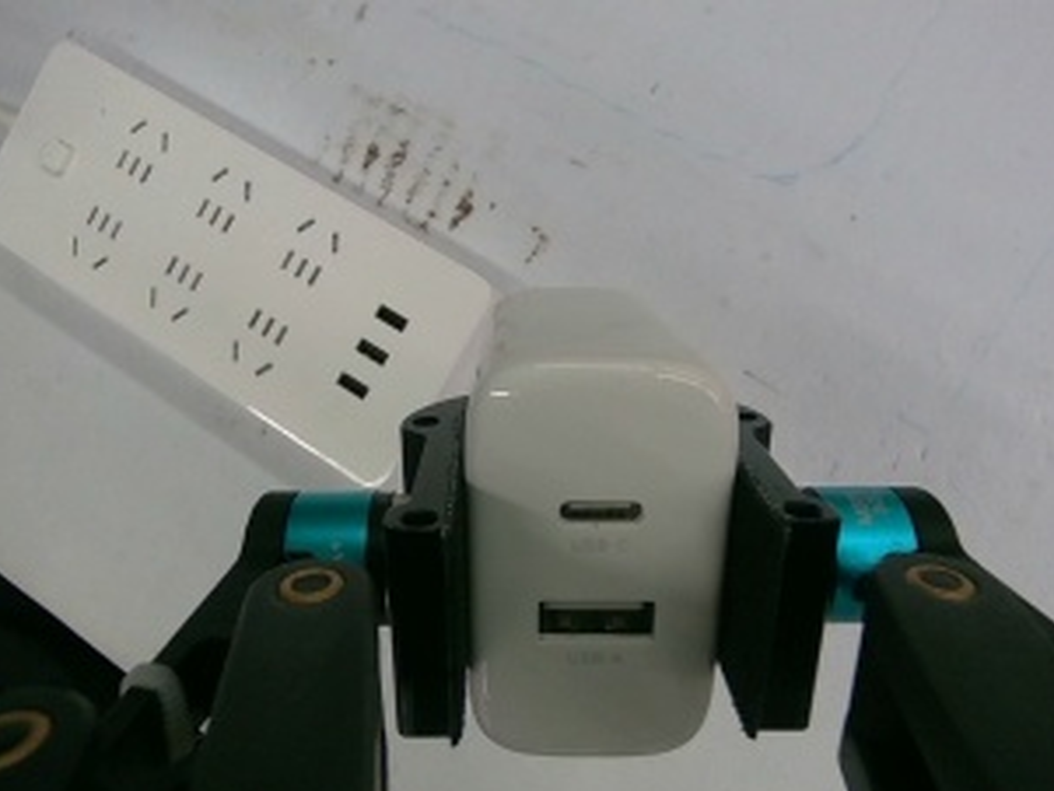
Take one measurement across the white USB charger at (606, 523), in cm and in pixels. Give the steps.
True span ≈ 3.0 cm
Endpoints: (470, 523), (726, 523)
Span in pixels = 726 - 470 = 256 px
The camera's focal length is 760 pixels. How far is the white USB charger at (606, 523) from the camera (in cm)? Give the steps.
Distance = focal length × true span / span in pixels = 760 × 3.0 / 256 = 8.9 cm
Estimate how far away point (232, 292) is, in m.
0.284
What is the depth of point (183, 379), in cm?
31.9
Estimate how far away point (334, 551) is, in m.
0.089
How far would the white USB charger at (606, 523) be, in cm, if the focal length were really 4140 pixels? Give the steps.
Distance = focal length × true span / span in pixels = 4140 × 3.0 / 256 = 48.5 cm
